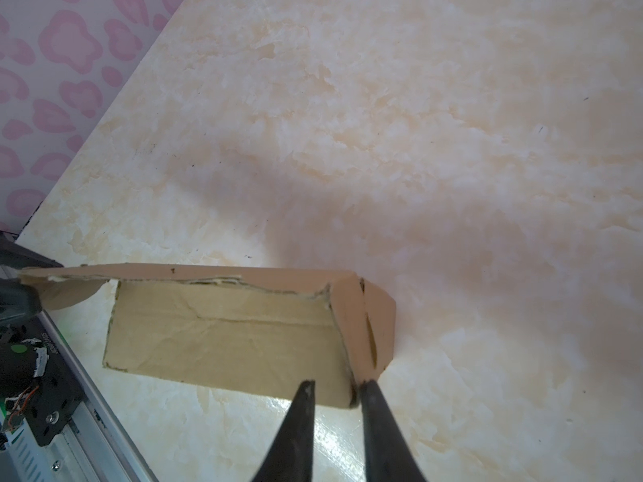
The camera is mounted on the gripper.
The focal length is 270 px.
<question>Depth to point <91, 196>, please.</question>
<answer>Roughly 46.5cm</answer>
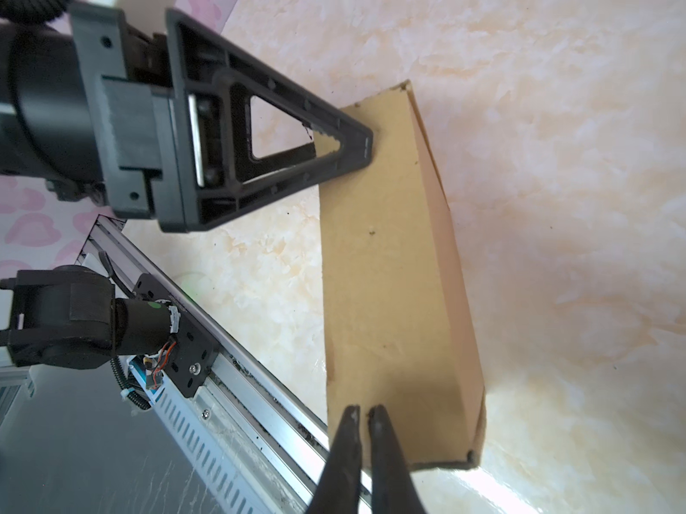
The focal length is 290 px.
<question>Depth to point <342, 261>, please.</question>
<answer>Roughly 13.0cm</answer>
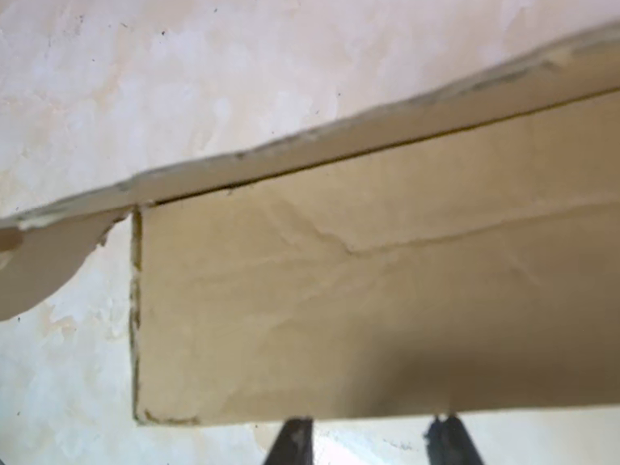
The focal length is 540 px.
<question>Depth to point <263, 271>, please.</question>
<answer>Roughly 13.2cm</answer>
